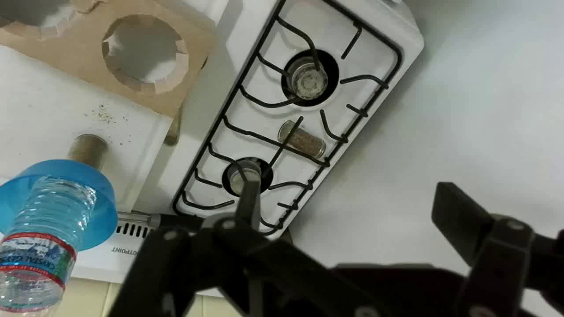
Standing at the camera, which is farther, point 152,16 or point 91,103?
point 91,103

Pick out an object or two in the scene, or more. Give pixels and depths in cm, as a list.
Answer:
- spice bottle [303,140]: 57.4 cm

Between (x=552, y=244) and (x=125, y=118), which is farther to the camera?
(x=125, y=118)

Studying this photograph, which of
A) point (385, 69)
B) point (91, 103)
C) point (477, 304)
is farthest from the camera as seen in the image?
point (385, 69)

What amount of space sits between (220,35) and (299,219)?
473 mm

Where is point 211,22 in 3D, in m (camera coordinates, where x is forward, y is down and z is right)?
(0.412, -0.175, -0.093)

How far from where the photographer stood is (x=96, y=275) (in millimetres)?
606

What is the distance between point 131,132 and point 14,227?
194 mm

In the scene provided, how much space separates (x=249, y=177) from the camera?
0.619m

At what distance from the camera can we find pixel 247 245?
100 millimetres

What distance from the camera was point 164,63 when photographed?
417 mm

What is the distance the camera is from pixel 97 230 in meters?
0.392

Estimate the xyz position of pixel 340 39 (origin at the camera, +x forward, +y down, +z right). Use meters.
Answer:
(0.514, -0.190, 0.089)

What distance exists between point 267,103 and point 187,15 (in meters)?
0.174

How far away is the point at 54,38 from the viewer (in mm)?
324

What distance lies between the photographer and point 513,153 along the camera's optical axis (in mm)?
408

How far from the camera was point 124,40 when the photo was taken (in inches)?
15.76

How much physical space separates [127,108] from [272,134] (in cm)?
24.7
